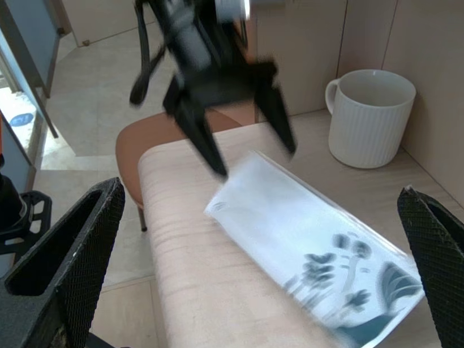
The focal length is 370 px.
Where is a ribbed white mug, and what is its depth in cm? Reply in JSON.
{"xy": [368, 118], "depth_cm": 42.4}
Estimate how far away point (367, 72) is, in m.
0.465
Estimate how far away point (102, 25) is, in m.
2.849
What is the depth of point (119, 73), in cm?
248.4
